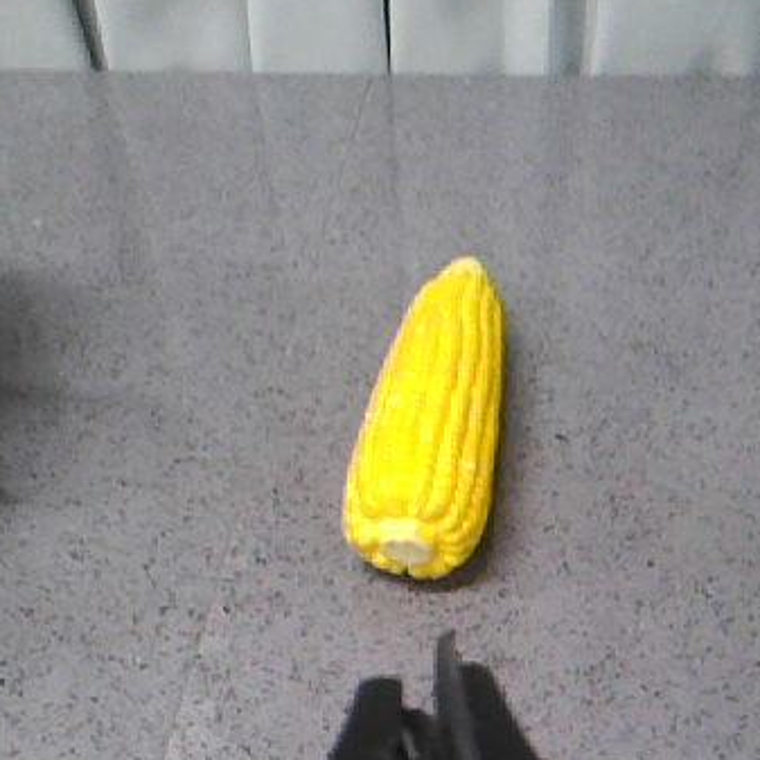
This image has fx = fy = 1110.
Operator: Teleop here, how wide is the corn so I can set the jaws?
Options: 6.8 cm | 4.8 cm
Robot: 4.8 cm
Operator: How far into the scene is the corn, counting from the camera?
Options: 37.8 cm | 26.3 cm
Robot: 37.8 cm
